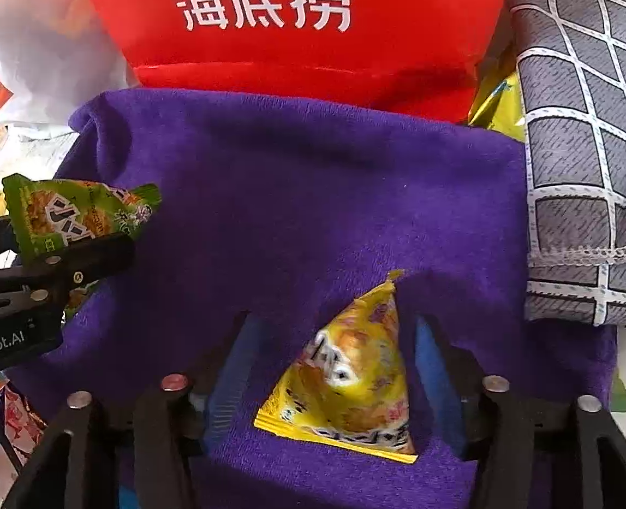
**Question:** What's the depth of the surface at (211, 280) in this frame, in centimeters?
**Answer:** 17.3 centimeters

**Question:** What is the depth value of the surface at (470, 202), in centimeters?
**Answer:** 16.0 centimeters

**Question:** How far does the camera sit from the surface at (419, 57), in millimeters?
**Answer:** 132 millimeters

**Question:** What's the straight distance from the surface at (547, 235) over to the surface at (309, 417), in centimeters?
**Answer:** 12.1 centimeters

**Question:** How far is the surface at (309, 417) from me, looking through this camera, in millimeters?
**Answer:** 118 millimeters

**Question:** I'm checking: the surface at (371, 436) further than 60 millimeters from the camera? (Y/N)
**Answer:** Y

